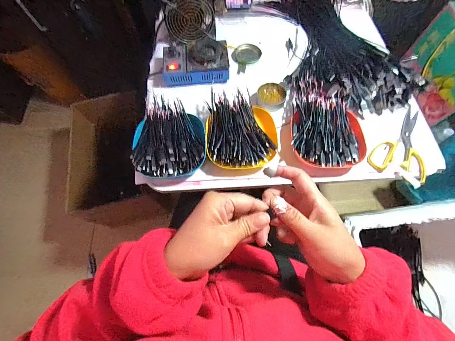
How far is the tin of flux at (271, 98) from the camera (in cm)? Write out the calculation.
Opposite edges: (256, 96), (286, 96)
Physical size across the line of sight ≈ 6.7 cm
Size in pixels = 286 - 256 = 30 px
Focal length ≈ 220 px
Distance = focal length · physical size / size in pixels = 220 · 6.7 / 30 = 49.1 cm
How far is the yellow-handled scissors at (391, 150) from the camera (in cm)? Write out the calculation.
Opposite edges: (418, 112), (372, 167)
Physical size across the line of sight ≈ 14.7 cm
Size in pixels = √((418 - 372)² + (167 - 112)²) = 72 px
Distance = focal length · physical size / size in pixels = 220 · 14.7 / 72 = 44.9 cm
